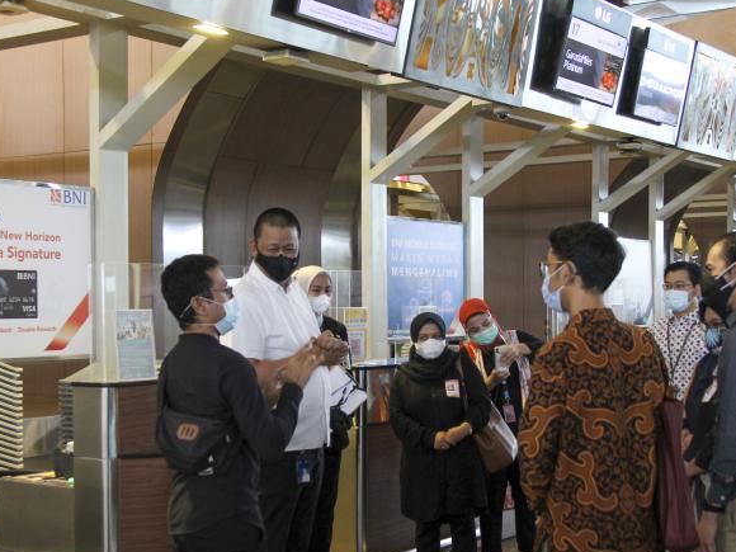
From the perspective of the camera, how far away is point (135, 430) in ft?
13.8

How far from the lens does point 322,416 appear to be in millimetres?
4019

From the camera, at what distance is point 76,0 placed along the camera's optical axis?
4.40 meters

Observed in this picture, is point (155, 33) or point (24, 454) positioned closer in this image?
point (155, 33)

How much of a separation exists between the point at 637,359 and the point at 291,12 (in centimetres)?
318

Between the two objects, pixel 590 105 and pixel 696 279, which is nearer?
pixel 696 279

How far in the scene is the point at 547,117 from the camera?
25.2 feet

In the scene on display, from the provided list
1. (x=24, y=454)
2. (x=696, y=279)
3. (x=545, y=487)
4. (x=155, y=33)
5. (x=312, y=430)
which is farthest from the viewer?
(x=24, y=454)

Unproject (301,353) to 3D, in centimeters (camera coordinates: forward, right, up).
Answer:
(349, -22, -26)

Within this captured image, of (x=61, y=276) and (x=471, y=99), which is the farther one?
(x=471, y=99)

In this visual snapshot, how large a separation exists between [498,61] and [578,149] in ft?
22.1

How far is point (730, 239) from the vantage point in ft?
11.6

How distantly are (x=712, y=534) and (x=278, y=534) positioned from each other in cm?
154

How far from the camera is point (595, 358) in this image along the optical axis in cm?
263

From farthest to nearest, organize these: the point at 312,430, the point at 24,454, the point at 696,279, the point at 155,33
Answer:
the point at 24,454
the point at 155,33
the point at 696,279
the point at 312,430

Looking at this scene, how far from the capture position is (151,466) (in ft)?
13.9

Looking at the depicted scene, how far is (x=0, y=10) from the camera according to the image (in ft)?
17.9

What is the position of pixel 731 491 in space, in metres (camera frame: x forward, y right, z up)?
(3.22, 1.14, -0.68)

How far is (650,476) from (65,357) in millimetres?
3940

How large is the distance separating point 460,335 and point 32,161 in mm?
5365

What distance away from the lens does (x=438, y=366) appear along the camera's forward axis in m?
5.14

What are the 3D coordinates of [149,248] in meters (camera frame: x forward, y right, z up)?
(9.09, -1.91, 0.24)

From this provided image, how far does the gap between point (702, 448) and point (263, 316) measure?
163 centimetres
